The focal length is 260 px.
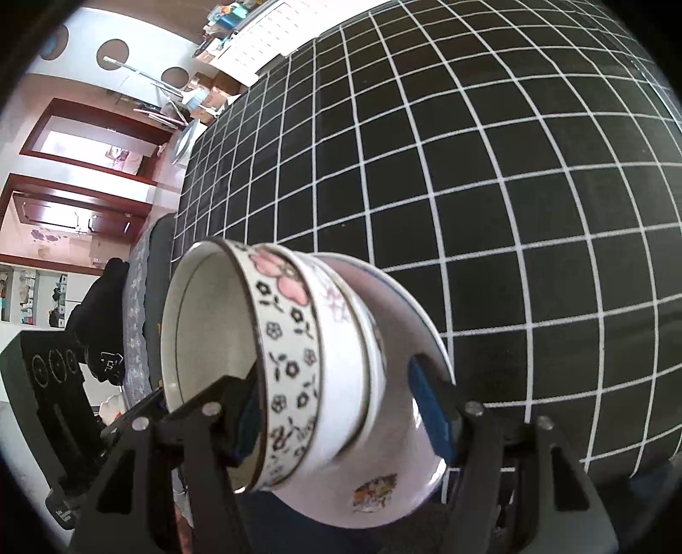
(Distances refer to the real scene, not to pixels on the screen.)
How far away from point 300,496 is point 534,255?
0.727ft

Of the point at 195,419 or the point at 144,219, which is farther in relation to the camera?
the point at 144,219

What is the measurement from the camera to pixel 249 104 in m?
0.343

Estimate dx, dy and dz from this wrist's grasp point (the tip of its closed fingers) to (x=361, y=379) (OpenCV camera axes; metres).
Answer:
(0.006, -0.002, -0.035)

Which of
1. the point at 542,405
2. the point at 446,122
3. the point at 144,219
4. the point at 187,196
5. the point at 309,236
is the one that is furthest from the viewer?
the point at 144,219

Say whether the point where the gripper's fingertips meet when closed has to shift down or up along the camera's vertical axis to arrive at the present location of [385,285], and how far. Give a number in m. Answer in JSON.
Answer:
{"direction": "up", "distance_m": 0.038}

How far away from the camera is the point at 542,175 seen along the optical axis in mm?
123

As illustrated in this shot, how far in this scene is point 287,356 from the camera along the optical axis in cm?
7.2

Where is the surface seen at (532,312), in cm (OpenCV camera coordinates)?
(11.5, 1.4, 12.6)

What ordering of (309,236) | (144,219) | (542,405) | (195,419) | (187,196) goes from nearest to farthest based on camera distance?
(195,419) < (542,405) < (309,236) < (187,196) < (144,219)

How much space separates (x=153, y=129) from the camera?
2.248 meters

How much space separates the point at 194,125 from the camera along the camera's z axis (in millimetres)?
1201

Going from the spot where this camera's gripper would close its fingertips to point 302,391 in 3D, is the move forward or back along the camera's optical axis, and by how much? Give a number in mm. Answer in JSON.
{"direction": "back", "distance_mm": 55}

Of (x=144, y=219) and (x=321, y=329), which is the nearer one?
(x=321, y=329)

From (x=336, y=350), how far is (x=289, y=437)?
0.110 ft

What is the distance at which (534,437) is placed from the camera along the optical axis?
2.30 inches

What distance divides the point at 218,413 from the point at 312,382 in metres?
0.034

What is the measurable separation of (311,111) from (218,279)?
9.47 inches

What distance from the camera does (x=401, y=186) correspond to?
7.20 inches

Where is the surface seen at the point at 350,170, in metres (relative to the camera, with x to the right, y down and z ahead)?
(0.007, -0.103, 0.211)

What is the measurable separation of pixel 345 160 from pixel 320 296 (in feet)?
0.569

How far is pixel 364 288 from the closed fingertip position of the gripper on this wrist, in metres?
0.038

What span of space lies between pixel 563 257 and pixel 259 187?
12.05 inches

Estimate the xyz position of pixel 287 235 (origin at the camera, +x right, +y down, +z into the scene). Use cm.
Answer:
(-5.4, -5.1, 24.5)

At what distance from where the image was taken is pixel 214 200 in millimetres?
348

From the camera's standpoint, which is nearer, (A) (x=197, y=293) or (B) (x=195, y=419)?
(B) (x=195, y=419)

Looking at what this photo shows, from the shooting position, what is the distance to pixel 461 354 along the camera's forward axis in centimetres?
14.9
